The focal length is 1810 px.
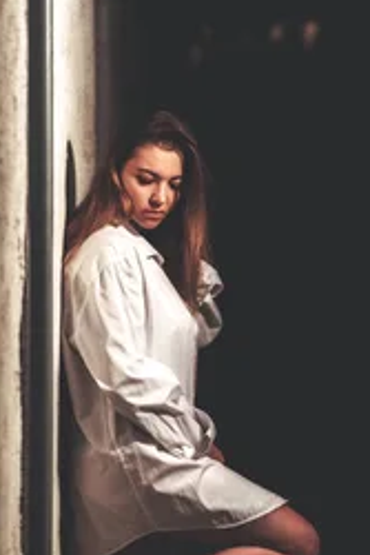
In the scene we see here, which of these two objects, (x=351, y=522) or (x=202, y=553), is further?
(x=351, y=522)

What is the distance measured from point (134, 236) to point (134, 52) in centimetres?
385

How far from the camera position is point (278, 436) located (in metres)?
11.5

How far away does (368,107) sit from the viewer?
1157 centimetres

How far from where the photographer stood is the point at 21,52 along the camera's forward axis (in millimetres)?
4820

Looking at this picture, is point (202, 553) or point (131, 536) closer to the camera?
point (131, 536)

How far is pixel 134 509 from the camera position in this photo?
19.2 ft

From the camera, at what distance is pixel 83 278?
19.3 ft

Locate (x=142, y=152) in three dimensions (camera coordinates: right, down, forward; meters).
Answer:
(-0.14, -0.42, 6.21)

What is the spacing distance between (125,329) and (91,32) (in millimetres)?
1843

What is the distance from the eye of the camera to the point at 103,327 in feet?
18.9

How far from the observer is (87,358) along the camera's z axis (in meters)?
5.81

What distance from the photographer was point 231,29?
475 inches

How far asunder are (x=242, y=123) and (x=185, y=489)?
20.4 feet

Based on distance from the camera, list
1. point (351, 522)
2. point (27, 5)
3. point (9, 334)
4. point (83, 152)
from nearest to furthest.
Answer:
point (9, 334), point (27, 5), point (83, 152), point (351, 522)

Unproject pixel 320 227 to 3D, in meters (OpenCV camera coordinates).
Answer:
(0.86, -0.32, 11.57)

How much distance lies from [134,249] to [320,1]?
20.7 feet

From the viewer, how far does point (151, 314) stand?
235 inches

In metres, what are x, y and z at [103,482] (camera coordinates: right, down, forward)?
(-0.27, 0.67, 5.87)

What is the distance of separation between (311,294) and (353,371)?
0.57m

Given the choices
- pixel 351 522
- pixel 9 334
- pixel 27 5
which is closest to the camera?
pixel 9 334

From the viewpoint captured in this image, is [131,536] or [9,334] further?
[131,536]

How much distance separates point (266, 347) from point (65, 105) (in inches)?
221
